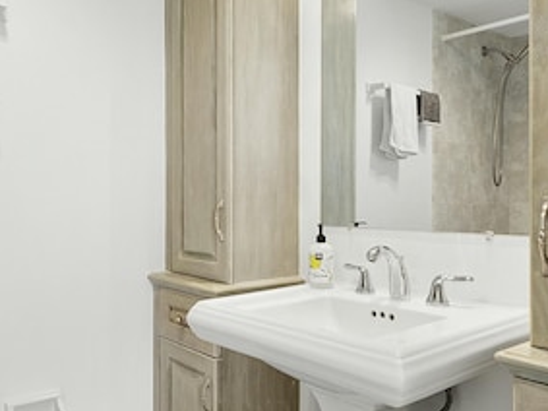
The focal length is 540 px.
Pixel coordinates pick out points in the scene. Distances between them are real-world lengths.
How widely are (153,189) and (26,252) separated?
0.55 metres

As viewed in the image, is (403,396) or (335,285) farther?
(335,285)

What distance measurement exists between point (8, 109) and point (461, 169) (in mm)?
1442

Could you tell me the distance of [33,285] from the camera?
5.81ft

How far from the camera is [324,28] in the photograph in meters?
1.94

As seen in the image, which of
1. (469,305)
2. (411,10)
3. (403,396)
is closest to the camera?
(403,396)

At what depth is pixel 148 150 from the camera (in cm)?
207

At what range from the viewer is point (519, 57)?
4.98 ft

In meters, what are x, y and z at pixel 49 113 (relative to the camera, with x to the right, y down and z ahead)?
(-0.79, -0.32, 1.81)

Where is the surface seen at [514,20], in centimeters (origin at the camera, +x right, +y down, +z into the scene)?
(63, -49, 153)

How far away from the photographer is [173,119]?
2.06 m

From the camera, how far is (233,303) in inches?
60.9

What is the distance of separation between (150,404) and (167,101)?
3.92ft

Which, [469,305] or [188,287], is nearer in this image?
[469,305]

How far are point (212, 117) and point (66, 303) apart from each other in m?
0.84

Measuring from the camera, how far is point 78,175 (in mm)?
1879

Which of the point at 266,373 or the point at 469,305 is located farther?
the point at 266,373

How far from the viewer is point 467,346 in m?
1.16

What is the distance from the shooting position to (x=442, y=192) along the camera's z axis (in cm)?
168

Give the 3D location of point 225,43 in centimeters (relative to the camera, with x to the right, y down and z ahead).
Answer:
(-17, -54, 180)

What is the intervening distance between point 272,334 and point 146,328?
1.01 m

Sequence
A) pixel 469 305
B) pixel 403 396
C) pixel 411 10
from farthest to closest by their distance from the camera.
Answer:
1. pixel 411 10
2. pixel 469 305
3. pixel 403 396

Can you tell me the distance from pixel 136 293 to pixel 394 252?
3.23 ft
